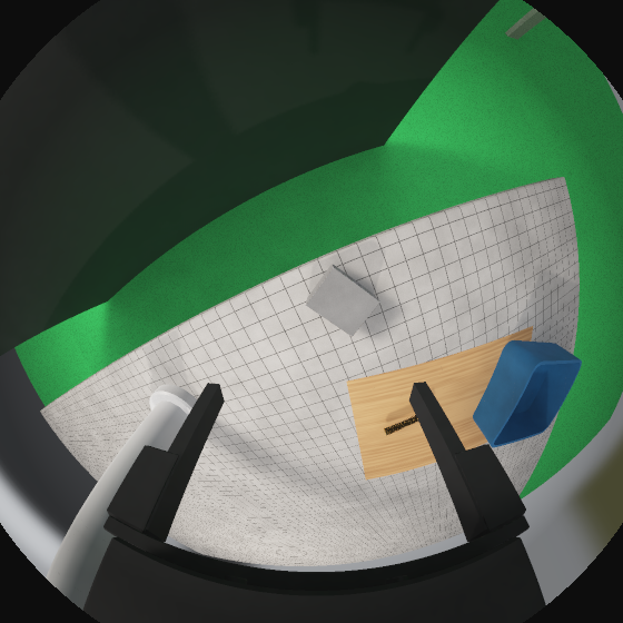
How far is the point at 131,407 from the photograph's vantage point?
29.9 cm

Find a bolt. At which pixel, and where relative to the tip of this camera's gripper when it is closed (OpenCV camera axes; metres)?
(401, 425), offset (0.111, 0.103, 0.146)

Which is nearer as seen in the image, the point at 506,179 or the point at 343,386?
the point at 343,386

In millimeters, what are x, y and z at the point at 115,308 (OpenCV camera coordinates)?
(-1140, -16, 1026)

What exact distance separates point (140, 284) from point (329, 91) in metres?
1.16

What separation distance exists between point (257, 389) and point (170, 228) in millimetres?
701

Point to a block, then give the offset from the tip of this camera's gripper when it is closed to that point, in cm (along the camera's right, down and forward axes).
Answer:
(342, 300), offset (2.3, -5.0, 8.6)

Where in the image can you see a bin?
(535,396)

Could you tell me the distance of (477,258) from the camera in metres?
0.20

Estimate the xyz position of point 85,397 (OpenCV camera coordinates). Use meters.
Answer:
(-0.493, 0.188, 0.314)

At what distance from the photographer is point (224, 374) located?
259 millimetres

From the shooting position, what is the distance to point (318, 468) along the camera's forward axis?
12.22 inches

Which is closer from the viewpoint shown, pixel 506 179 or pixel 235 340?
pixel 235 340

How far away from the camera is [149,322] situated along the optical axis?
1037 mm

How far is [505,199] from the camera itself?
0.18 meters

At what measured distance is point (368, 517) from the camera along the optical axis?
14.92 inches

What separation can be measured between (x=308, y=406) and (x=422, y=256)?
0.21 m

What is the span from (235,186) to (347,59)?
51.2cm

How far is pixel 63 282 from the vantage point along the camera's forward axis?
41.6 centimetres

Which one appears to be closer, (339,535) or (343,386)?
(343,386)
